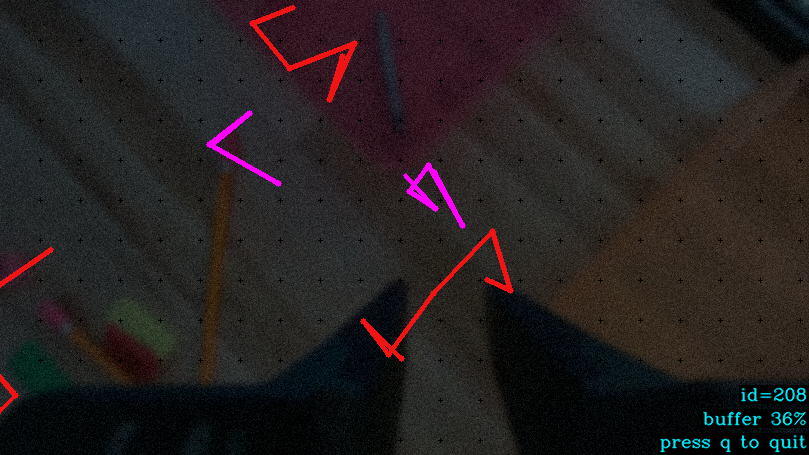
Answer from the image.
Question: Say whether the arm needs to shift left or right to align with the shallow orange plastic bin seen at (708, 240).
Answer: Right

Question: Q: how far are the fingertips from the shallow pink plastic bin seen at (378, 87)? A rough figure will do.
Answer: 22 centimetres

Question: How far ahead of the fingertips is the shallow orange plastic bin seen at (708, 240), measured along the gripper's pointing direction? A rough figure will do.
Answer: 16 centimetres

